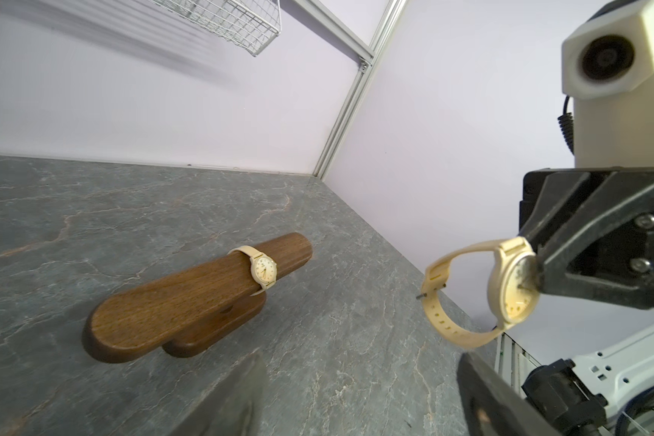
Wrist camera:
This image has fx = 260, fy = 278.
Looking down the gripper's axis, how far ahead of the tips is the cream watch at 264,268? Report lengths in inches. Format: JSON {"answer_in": 7.2}
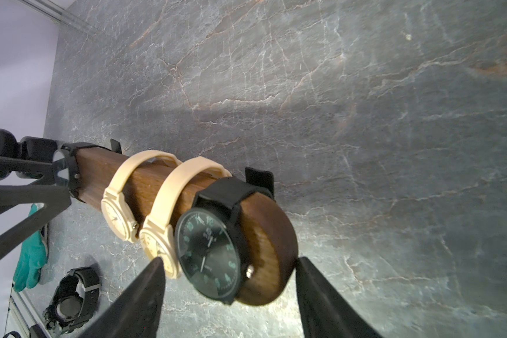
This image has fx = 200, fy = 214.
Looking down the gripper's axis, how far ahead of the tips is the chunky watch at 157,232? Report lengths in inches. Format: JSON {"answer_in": 0.6}
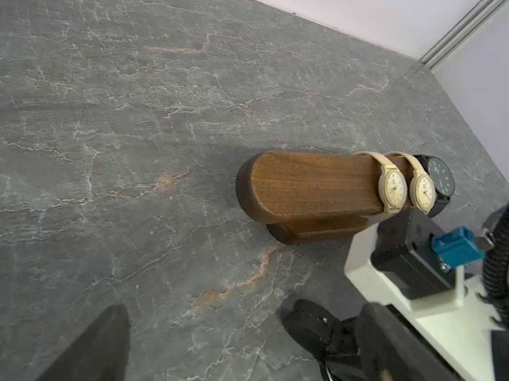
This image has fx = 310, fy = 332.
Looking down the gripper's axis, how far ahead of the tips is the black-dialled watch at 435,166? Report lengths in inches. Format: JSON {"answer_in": 8.4}
